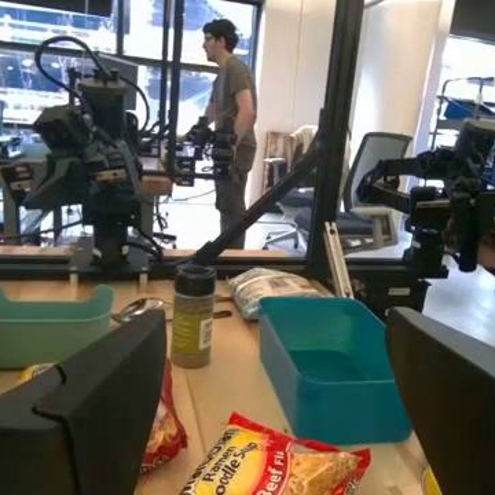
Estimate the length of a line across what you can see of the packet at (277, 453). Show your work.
Real span ≈ 11.7 cm
Edge pixels: (208, 453), (369, 453)
Apparent span = 369 − 208 = 161 px
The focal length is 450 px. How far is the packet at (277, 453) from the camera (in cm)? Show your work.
Depth = focal length × real span ÷ apparent span = 450 × 11.7 ÷ 161 = 32.7 cm
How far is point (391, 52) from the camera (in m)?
3.950
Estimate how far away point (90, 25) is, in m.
3.673
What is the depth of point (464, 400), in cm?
7.7
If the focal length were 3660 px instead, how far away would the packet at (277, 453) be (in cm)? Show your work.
Depth = focal length × real span ÷ apparent span = 3660 × 11.7 ÷ 161 = 266.0 cm
